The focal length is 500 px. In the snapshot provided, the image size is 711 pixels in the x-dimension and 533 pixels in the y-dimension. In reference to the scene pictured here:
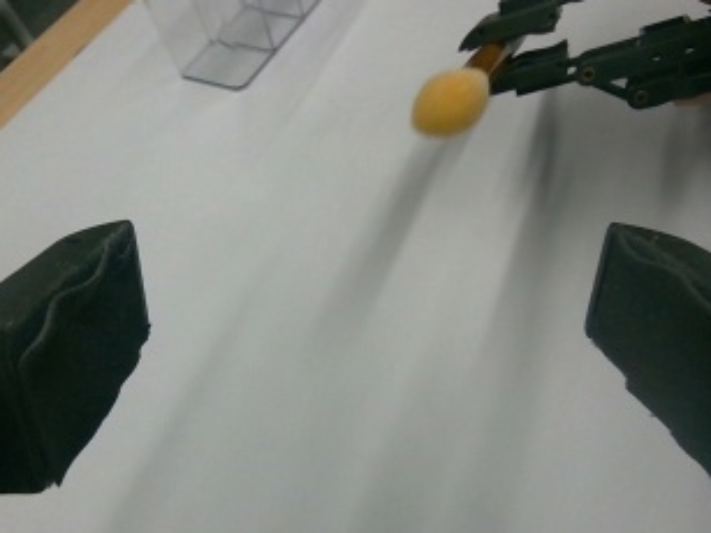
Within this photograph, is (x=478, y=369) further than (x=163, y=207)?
No

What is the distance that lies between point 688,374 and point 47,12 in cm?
231.8

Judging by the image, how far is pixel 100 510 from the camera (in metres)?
0.20

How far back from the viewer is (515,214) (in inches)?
10.03

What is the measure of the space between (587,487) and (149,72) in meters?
0.37

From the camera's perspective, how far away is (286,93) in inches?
12.96

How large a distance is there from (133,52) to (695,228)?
39.4cm

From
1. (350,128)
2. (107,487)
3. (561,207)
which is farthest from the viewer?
(350,128)

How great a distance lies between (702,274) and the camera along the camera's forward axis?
7.5 centimetres

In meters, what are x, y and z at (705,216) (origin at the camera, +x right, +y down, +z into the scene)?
(0.163, -0.023, 0.240)

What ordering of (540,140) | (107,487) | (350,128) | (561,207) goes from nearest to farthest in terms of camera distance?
(107,487)
(561,207)
(540,140)
(350,128)

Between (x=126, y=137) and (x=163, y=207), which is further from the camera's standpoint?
(x=126, y=137)

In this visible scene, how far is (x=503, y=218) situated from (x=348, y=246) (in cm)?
7.9

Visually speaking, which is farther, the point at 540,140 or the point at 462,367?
the point at 540,140

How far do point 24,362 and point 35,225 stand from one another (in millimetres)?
282

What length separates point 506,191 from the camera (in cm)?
26.3

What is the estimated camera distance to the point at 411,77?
0.32 meters

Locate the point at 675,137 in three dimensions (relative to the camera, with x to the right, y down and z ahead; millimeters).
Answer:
(166, -67, 268)

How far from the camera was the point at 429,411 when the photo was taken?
0.21m

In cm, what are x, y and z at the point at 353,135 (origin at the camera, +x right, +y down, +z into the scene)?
(-0.2, -7.8, 30.0)

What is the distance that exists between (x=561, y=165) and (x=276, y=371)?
0.18 m

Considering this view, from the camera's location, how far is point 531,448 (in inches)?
7.69

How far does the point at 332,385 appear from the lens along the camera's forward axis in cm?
21.8
